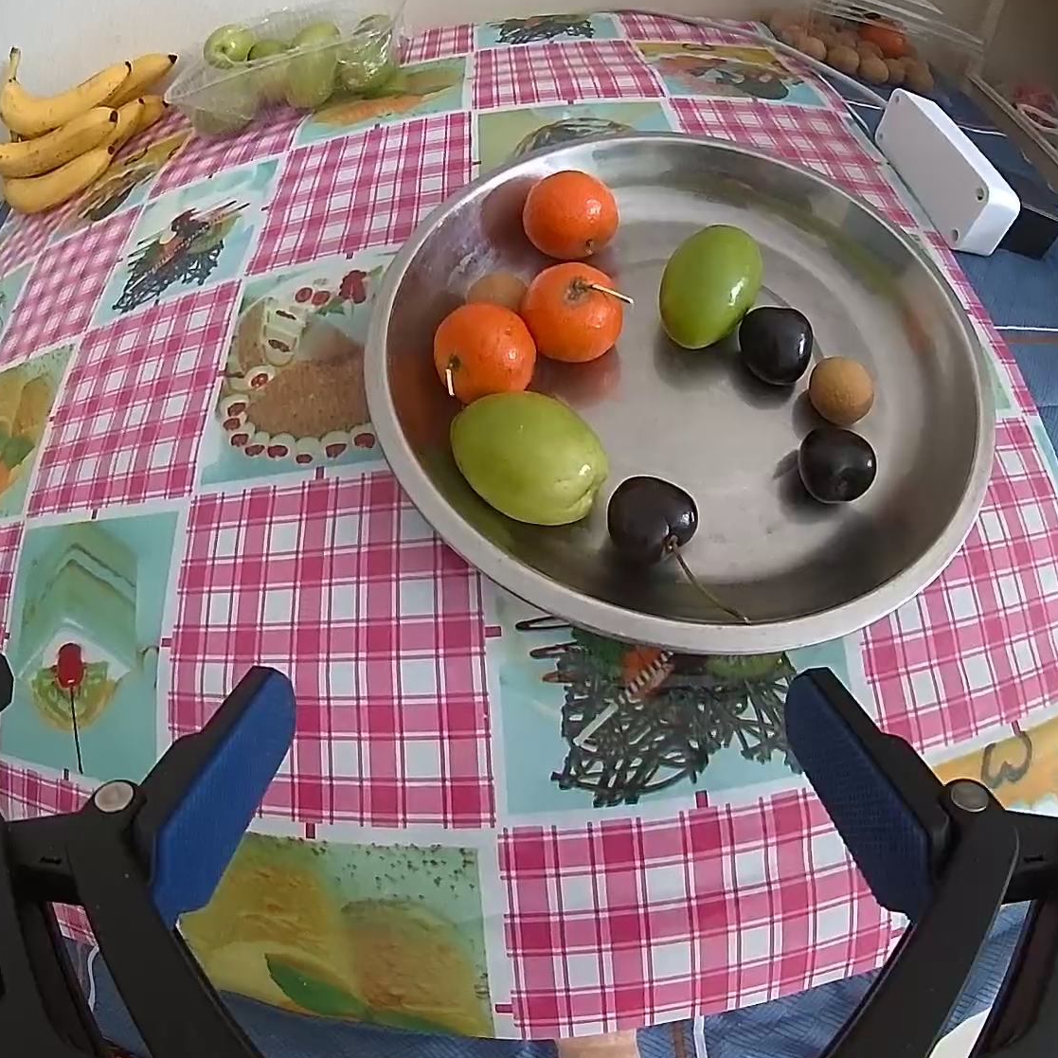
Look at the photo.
Prompt: Someone told to hand over the right one of the dark plum-like fruit seen at (835,459) and the dark plum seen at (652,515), as seen in this photo, gives the dark plum-like fruit seen at (835,459). Was that wrong?
Response: no

Prompt: If the ratio of the length of the silver plate seen at (810,571) to the length of the dark plum-like fruit seen at (835,459) were reported as less than 1, would that be an error?
Response: yes

Prompt: After rotating this photo by 360 degrees, is the dark plum to the left or right of the dark plum-like fruit seen at (835,459)?
Response: left

